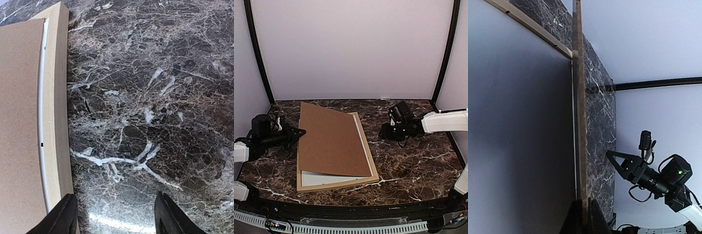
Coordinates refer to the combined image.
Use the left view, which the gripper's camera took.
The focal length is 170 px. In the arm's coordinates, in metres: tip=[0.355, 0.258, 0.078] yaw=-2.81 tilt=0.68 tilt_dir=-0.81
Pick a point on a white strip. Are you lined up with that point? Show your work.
White strip: pixel (40, 122)
Spot straight below the gripper: (137, 180)
Error right in the image ≈ -0.102 m
Error up in the image ≈ 0.060 m
Image right, in the arm's axes = (cos(yaw), sin(yaw)) = (cos(-2.81), sin(-2.81)) = (-0.946, -0.326)
Image up, in the arm's axes = (-sin(yaw), cos(yaw)) = (0.326, -0.946)
Move = error right × image right + error up × image up = -0.102 × (-0.946, -0.326) + 0.060 × (0.326, -0.946) = (0.116, -0.024) m
New position = tip + move = (0.355, 0.258) + (0.116, -0.024) = (0.471, 0.234) m
Distance to move = √(0.116² + (-0.024)²) = 0.118 m
Lined up (within 0.02 m)? 0.118 ≥ 0.02, so no
